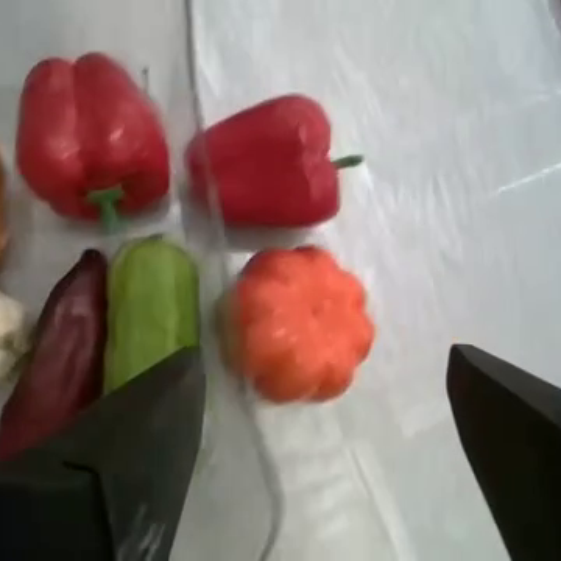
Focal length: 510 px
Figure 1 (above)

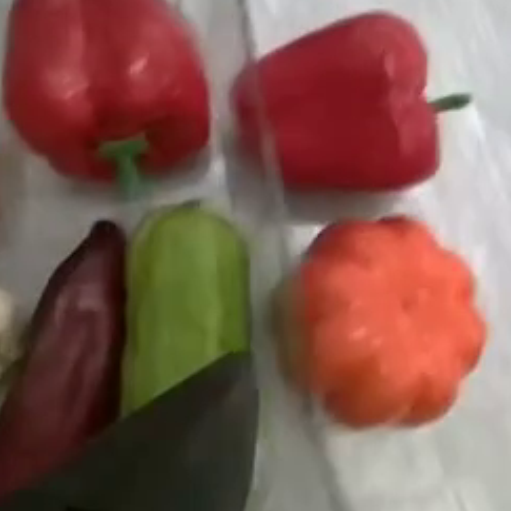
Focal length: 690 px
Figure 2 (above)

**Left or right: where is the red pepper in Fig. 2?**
left

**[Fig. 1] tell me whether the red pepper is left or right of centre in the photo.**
left

